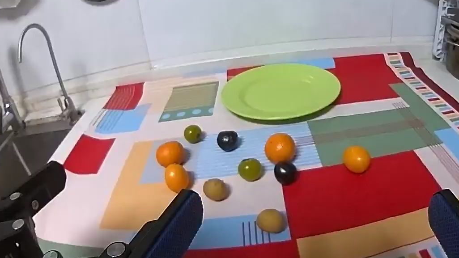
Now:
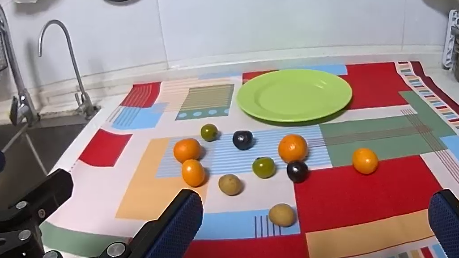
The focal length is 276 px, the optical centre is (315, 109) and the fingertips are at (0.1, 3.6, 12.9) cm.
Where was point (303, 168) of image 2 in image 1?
[291, 169]
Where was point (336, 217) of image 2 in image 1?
[328, 221]
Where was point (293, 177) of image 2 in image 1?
[281, 179]
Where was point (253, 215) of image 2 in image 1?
[241, 222]
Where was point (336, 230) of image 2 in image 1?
[328, 234]
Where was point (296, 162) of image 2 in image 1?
[284, 162]
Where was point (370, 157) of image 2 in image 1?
[361, 155]
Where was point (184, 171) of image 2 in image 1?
[167, 176]
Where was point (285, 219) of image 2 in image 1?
[273, 225]
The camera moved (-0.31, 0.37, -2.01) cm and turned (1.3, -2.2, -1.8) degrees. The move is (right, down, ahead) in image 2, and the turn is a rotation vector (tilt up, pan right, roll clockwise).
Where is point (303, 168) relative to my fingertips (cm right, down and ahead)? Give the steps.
Match in image 1: (291, 169)
Lens distortion: small
With the camera's turn undone = (291, 169) rotated by (-1.3, 2.2, 1.8) degrees = (300, 175)
Disparity in y = 175 − 168 = 7 px, too small to triangulate
Estimated depth ≈ 33.3 cm
Right of the camera ≈ -1.5 cm
Down from the camera ≈ 7.3 cm
Offset = (right, down, depth) − fingertips = (-1.5, 7.3, 33.3) − (0.1, 3.6, 12.9) = (-1.6, 3.7, 20.4) cm
Would closing now pinch that exact spot? no
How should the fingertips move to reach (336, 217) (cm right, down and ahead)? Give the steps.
Match in image 1: (328, 221)
Lens distortion: small
With the camera's turn undone = (328, 221) rotated by (-1.3, 2.2, 1.8) degrees = (335, 229)
Disparity in y = 229 − 217 = 12 px
Pixels from centre = 229 − 109 = 120 px
Depth = (focal length × move down − pixels from centre × move ahead) ÷ disparity = (276 × 0.37 − 120 × (-2.01)) ÷ 12 = (102.12 − (-241.2)) ÷ 12 = 343.32 ÷ 12 = 28.6 cm
Right of the camera ≈ 2.3 cm
Down from the camera ≈ 12.0 cm
Offset = (right, down, depth) − fingertips = (2.3, 12.0, 28.6) − (0.1, 3.6, 12.9) = (2.2, 8.4, 15.7) cm
Would closing now pinch that exact spot? no
